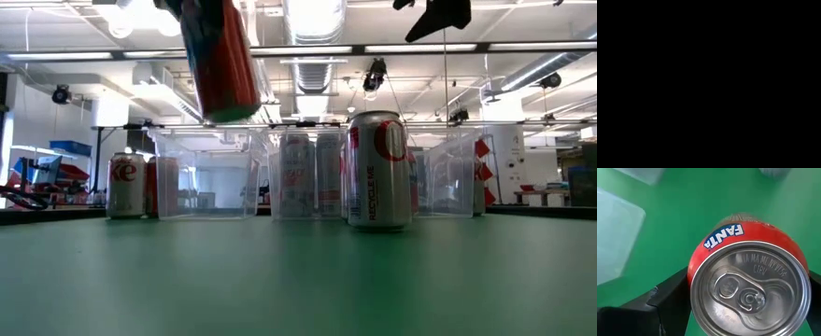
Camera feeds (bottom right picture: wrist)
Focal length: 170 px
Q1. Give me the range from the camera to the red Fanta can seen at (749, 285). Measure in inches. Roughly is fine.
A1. 3

